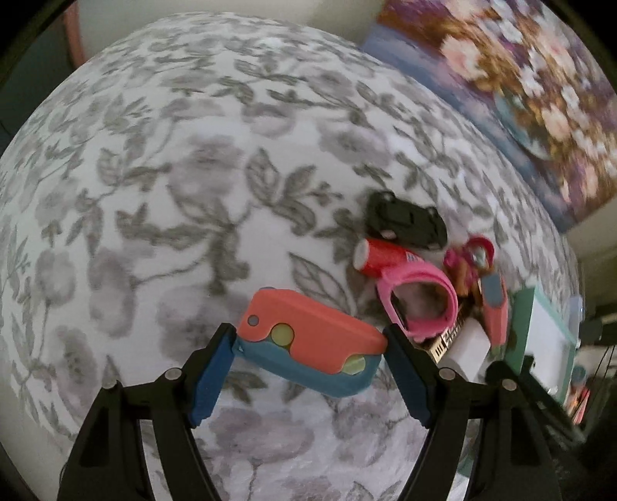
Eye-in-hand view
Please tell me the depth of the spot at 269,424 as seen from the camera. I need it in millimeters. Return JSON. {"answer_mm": 128}
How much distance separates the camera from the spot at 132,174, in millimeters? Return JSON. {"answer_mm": 145}
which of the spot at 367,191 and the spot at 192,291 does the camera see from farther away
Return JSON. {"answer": "spot at 367,191"}
